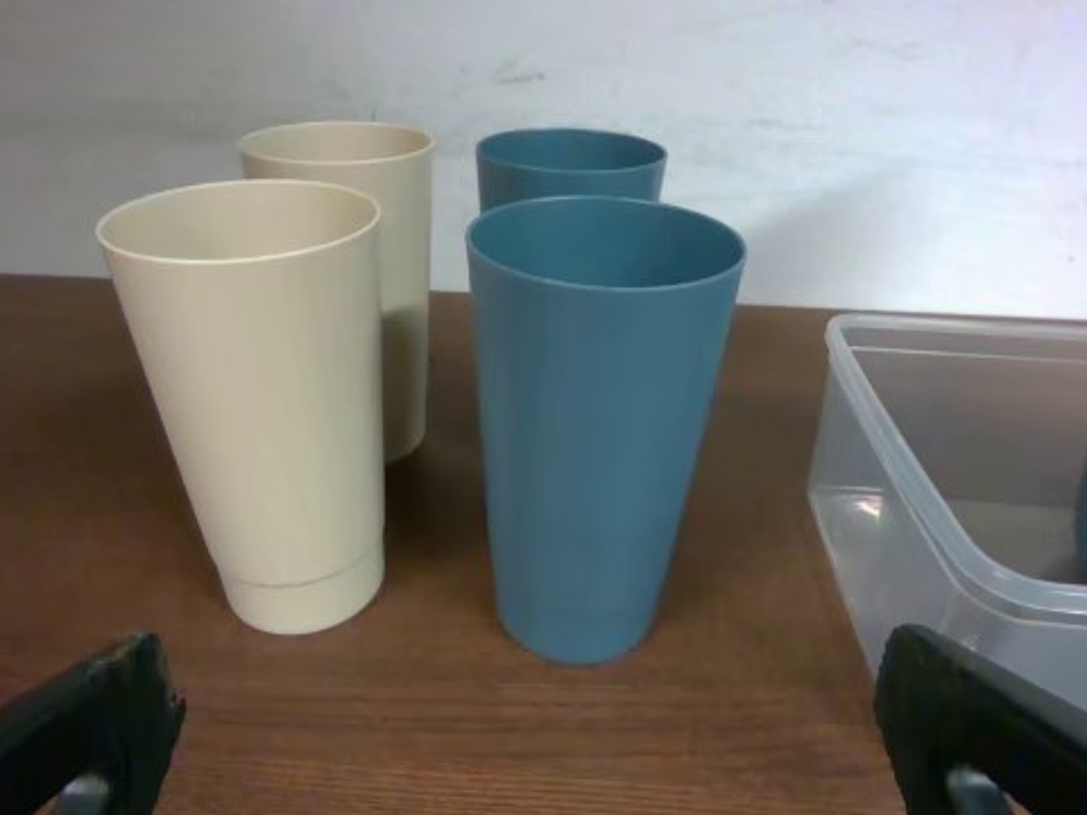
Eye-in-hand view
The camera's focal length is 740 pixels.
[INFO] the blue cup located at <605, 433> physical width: 0.074 m
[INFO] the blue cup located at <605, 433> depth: 0.228 m
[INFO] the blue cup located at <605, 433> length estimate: 0.181 m
